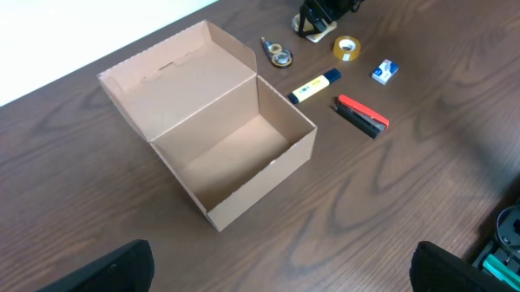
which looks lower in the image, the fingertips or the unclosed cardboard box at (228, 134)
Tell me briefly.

In the image, the fingertips appear lower than the unclosed cardboard box at (228, 134).

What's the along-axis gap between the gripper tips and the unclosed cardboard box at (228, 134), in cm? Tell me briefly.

Roughly 39.8 cm ahead of the tips.

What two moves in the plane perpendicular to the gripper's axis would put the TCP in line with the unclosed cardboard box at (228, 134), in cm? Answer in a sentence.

The gripper should go 9.2 cm to the left and 11.5 cm down.

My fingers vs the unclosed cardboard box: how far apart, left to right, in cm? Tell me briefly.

9.2 cm to the left, roughly.

